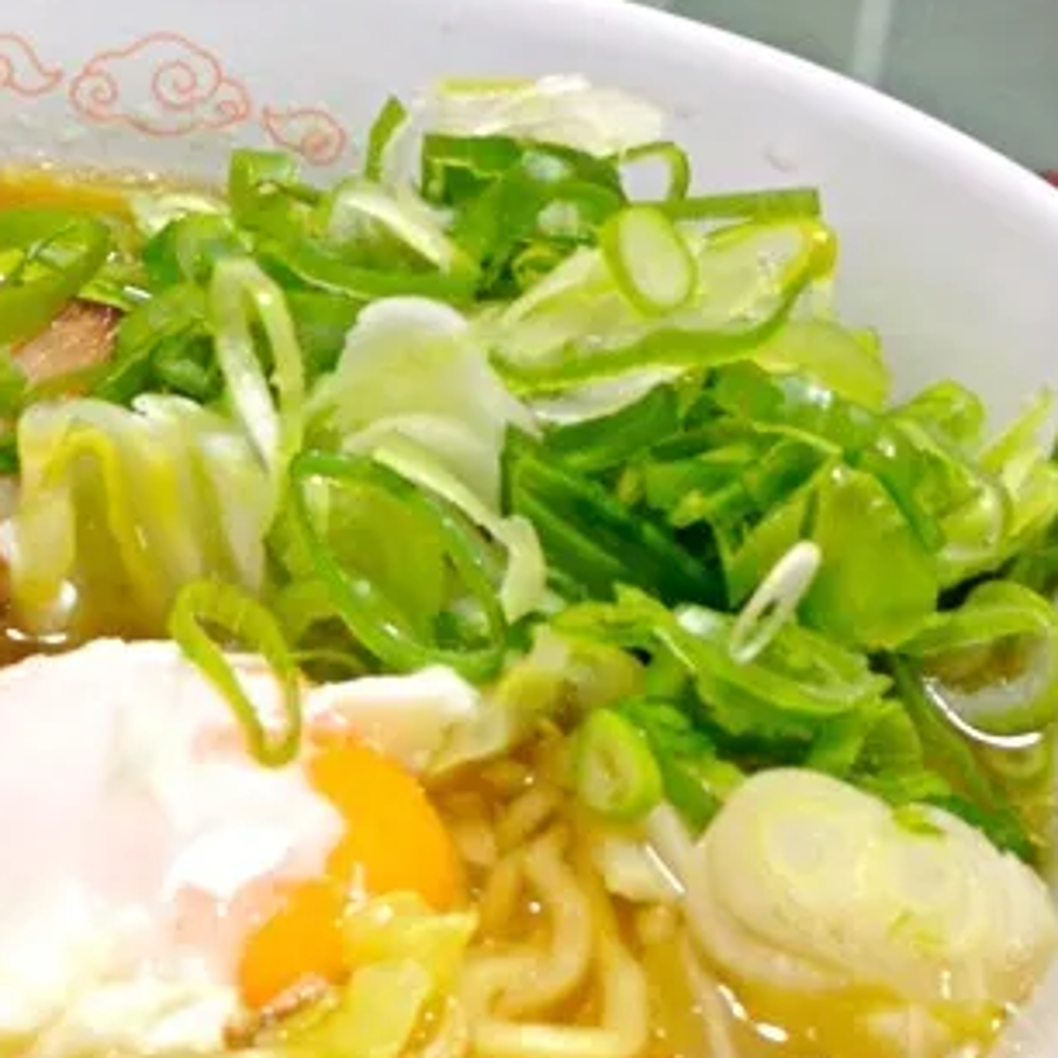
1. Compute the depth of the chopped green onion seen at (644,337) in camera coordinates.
Roughly 31.7 centimeters.
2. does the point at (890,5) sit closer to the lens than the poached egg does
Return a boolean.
False
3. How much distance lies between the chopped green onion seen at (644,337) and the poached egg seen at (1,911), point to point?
Roughly 7.1 centimeters.
